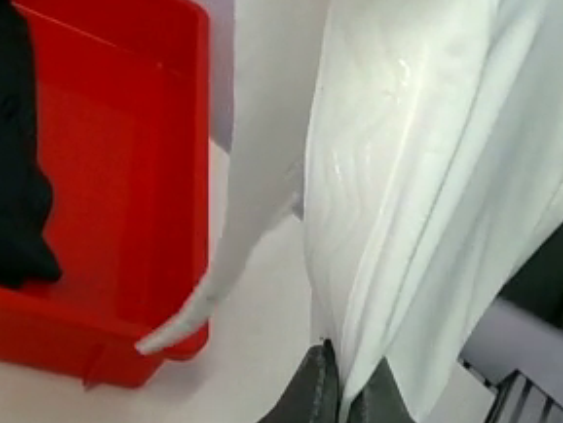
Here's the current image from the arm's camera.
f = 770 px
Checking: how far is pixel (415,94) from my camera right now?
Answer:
Pixel (415,94) sits about 0.147 m away.
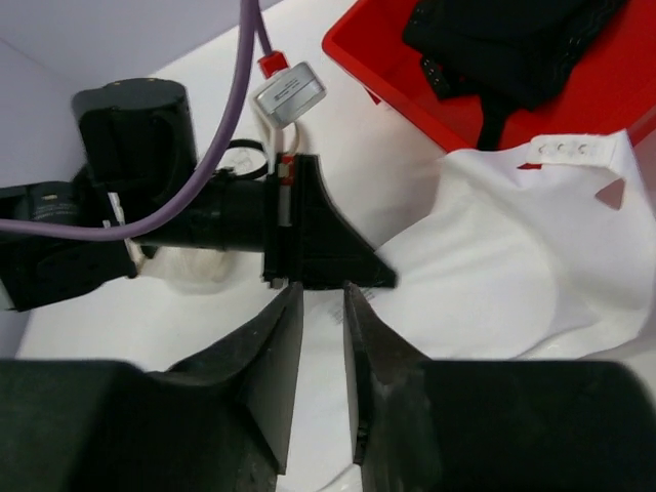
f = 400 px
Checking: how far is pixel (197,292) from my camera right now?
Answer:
Pixel (197,292) sits about 0.487 m away.
